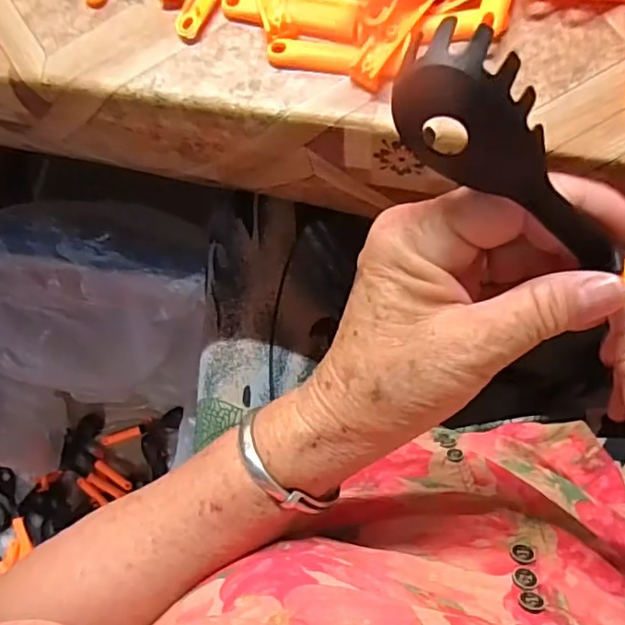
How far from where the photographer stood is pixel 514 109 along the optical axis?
0.604 feet

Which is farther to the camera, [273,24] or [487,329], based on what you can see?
[273,24]

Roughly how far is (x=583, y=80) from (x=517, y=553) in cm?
23.5

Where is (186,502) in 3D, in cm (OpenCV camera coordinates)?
(-5.3, 8.2, 23.6)

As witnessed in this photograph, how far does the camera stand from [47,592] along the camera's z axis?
0.780ft

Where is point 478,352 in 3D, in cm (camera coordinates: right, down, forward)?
(5.7, 1.5, 19.9)

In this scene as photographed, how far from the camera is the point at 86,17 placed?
14.75 inches

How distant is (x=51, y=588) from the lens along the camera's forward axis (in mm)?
239

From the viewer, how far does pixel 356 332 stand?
21.5 cm

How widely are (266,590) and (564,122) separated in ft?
0.868

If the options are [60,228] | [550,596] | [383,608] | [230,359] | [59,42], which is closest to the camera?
[383,608]

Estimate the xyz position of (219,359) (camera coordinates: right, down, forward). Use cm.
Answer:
(-7.6, 4.3, 48.2)

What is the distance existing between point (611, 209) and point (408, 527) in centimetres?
16.4

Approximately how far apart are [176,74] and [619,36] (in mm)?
230

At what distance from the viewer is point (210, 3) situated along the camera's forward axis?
14.27 inches

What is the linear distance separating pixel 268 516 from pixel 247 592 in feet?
0.103

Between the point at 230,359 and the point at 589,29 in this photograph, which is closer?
the point at 589,29

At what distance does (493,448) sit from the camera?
40.4 cm

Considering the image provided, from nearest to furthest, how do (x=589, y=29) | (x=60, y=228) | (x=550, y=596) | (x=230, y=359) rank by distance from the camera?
(x=550, y=596), (x=589, y=29), (x=230, y=359), (x=60, y=228)

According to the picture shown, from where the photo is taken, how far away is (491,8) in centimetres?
32.5

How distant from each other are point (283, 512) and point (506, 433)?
253 mm

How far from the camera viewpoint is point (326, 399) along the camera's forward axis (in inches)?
8.58

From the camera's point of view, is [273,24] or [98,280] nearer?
[273,24]
